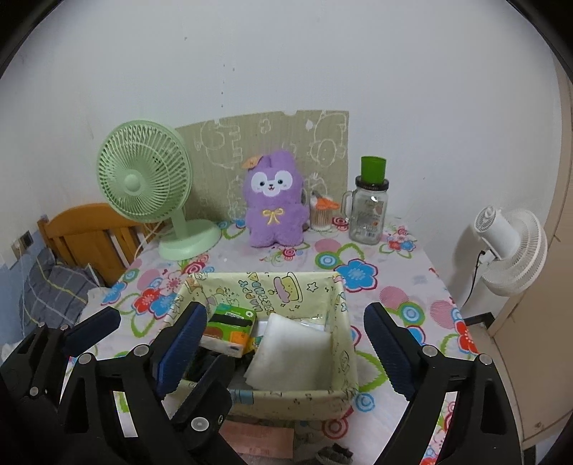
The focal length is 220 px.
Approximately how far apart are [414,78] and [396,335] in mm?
600

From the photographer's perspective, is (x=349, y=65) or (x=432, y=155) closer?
(x=349, y=65)

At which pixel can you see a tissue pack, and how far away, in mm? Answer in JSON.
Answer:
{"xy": [229, 331], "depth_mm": 235}

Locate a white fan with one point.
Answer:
(509, 247)

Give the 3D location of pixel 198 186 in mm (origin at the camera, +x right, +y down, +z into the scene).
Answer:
(-239, -163, 566)

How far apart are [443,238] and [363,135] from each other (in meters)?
0.442

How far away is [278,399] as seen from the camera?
0.456 feet

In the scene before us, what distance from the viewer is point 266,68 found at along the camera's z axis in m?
0.389

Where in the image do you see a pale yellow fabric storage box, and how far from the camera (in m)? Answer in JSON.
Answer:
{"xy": [349, 361], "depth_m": 0.162}

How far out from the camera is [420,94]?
38.1 cm

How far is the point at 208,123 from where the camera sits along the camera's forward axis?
470mm

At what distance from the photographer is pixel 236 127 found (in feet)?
1.561

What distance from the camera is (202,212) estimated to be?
609 mm

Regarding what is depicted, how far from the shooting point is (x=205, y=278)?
271 millimetres

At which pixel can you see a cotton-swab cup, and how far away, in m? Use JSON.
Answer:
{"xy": [322, 215], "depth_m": 0.505}

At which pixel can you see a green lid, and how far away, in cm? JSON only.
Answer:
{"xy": [374, 170], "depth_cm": 38.5}

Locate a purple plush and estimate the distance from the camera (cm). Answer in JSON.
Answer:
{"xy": [274, 202], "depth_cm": 45.3}

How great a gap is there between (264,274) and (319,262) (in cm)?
19.0

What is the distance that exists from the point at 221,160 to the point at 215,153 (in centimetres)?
2.5

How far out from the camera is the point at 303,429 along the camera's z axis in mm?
182

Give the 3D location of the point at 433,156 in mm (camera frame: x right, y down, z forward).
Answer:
(409, -243, 468)

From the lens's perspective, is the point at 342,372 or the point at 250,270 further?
the point at 250,270
